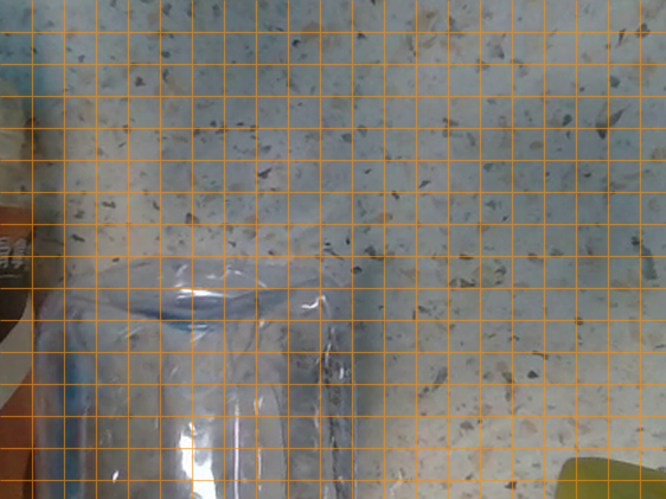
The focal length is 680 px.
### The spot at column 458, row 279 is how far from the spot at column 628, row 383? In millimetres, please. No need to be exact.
I get 34 mm.

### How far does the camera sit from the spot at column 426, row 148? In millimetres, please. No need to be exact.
131 mm from the camera.

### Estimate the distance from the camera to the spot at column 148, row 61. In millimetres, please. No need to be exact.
It's roughly 143 mm from the lens.

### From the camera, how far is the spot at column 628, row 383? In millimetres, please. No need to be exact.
126 mm from the camera.

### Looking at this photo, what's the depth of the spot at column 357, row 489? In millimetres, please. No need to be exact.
Its depth is about 142 mm.

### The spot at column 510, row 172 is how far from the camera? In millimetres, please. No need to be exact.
Close to 127 mm.

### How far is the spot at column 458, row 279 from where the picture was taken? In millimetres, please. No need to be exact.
Roughly 132 mm.

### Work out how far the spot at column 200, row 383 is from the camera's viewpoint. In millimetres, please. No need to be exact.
144 mm, roughly.

